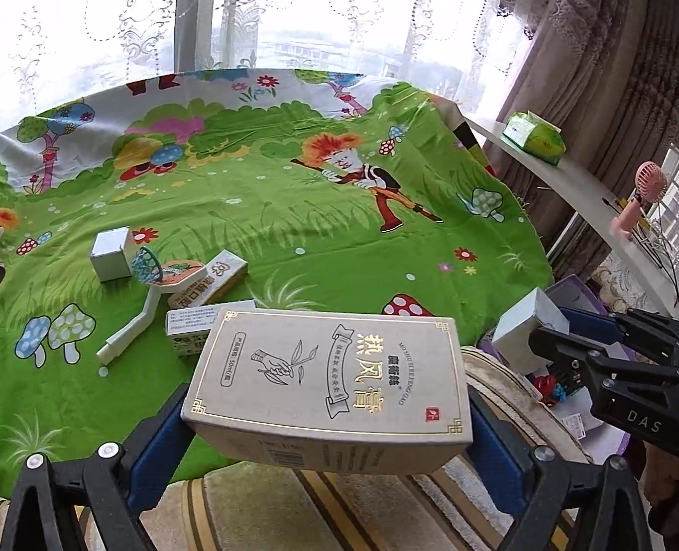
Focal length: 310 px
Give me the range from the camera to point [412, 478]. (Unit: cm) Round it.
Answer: 13 cm.
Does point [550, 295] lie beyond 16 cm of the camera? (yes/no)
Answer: Yes.
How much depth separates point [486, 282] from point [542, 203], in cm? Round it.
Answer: 74 cm.
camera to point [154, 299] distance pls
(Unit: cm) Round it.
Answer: 23 cm.
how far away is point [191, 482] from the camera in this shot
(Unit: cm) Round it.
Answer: 14 cm.
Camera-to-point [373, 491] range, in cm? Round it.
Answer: 12 cm.
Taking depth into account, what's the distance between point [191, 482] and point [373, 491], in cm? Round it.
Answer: 11 cm.
